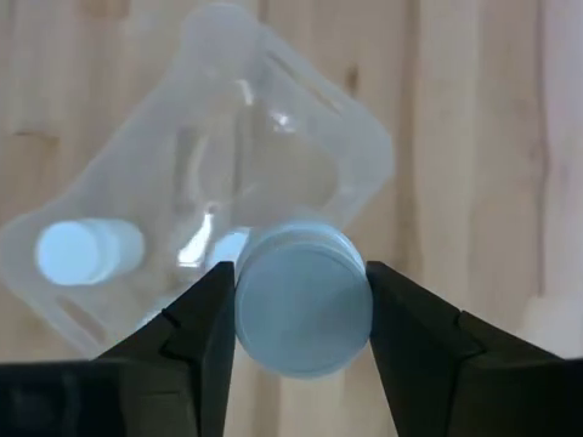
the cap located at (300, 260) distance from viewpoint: 3.7 in
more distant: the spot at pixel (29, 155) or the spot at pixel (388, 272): the spot at pixel (29, 155)
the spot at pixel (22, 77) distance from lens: 11.2 in
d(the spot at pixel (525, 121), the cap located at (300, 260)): 11.2 in
